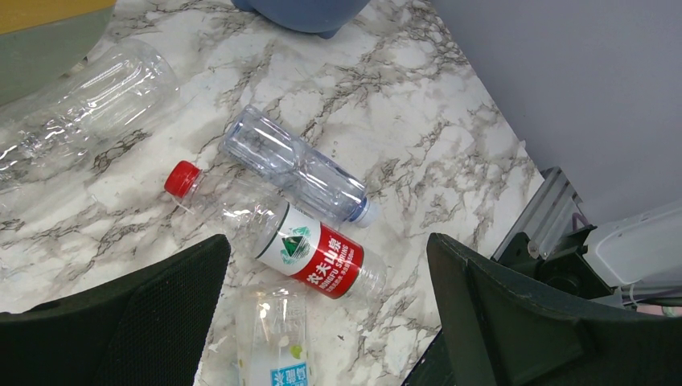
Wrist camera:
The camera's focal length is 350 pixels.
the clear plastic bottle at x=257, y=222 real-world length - 0.226m
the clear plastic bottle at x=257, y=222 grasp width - 0.057m
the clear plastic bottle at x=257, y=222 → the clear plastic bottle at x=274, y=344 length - 0.131m
